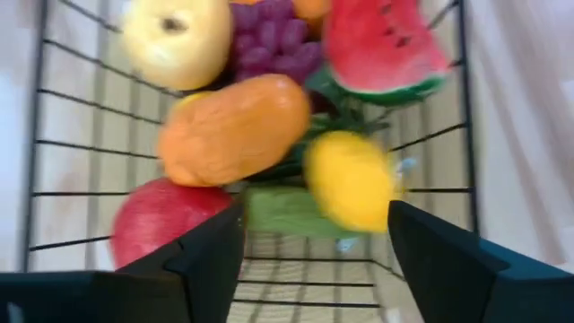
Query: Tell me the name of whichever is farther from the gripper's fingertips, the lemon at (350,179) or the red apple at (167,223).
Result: the red apple
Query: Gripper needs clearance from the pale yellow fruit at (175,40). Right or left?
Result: right
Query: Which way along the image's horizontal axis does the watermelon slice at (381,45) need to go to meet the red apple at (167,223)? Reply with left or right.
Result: left
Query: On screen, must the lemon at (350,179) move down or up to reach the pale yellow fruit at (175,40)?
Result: up
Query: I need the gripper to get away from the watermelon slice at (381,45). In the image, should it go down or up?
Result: down
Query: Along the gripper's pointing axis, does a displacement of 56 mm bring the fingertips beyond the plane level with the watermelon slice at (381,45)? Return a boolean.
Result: false
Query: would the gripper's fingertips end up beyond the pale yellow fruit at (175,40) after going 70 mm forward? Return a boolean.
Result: false
